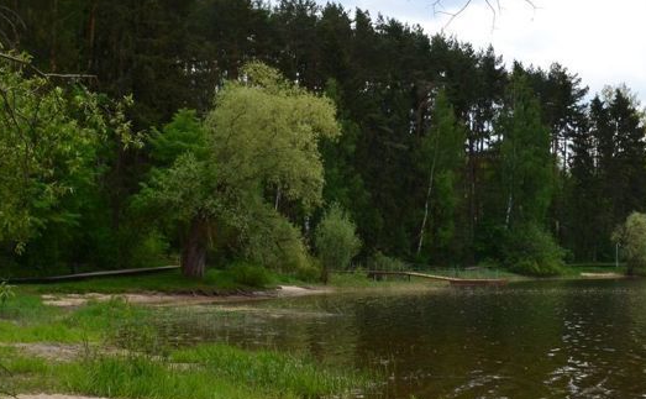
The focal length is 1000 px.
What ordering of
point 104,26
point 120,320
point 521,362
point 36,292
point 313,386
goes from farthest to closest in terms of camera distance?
1. point 104,26
2. point 36,292
3. point 120,320
4. point 521,362
5. point 313,386

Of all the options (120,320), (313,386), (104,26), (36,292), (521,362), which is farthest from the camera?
(104,26)

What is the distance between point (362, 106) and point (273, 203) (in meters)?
17.8

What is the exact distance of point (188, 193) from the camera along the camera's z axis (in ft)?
152

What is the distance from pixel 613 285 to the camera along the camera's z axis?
6520cm

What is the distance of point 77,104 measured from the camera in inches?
252

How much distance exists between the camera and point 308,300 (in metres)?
46.9

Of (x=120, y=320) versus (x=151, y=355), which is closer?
(x=151, y=355)

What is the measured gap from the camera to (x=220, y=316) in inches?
1402

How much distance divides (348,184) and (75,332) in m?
42.9

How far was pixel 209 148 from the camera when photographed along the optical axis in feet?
158

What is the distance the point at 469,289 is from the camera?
5974cm

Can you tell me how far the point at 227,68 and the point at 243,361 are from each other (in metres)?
50.9

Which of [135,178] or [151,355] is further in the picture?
[135,178]

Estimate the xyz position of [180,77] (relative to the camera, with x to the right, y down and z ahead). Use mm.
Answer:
(-7455, -6427, 52091)

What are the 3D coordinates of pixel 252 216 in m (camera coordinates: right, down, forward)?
(-3.46, 0.83, 48.92)

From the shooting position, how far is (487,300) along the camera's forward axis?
47859 millimetres

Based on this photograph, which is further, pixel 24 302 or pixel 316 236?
pixel 316 236

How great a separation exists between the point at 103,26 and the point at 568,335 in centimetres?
2901

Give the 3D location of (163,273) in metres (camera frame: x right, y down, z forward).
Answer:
(-8.05, 3.72, 50.49)

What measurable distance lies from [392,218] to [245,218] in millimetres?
25112

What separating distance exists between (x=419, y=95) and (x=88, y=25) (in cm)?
3585

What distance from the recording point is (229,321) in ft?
110
